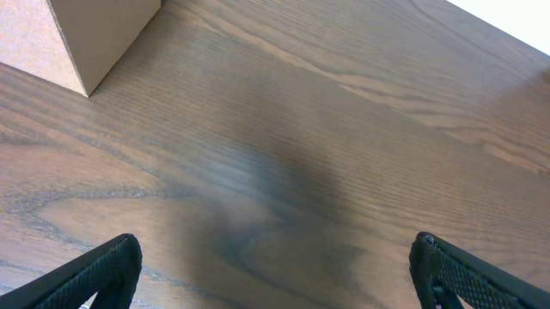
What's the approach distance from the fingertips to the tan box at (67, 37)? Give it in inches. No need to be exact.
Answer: 5
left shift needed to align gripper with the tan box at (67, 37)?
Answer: Yes.
